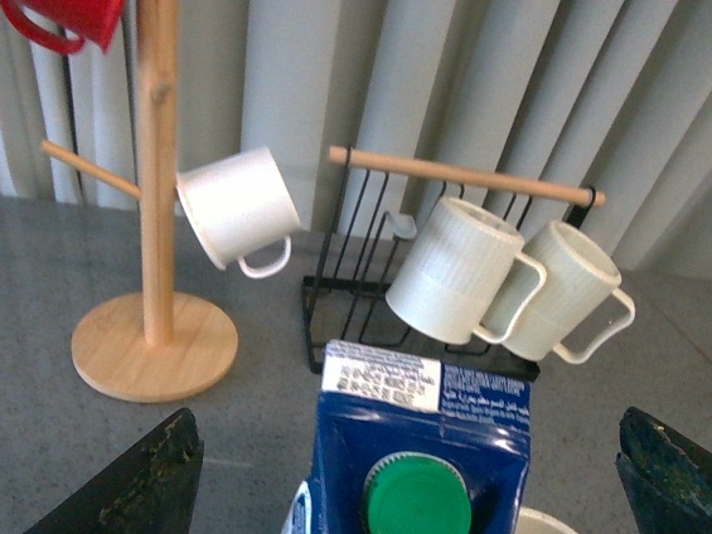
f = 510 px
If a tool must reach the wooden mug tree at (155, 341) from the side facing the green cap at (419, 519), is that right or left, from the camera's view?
right

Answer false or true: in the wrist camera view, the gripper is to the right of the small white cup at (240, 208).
true

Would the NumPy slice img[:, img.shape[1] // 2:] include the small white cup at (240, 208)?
no

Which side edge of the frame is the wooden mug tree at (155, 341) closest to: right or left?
left

